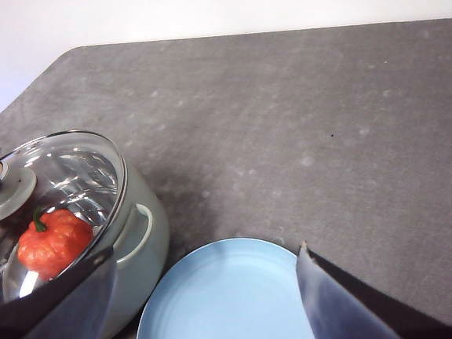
The left/right gap between the gripper fingers and the blue plate @ 236,310 measures 32 mm right.
According to the wrist camera, the blue plate @ 236,310 sits relative to the claw's center line at 187 mm down.
Depth-wise, along the approach, the blue plate @ 236,310 lies in front of the fingers by 190 mm.
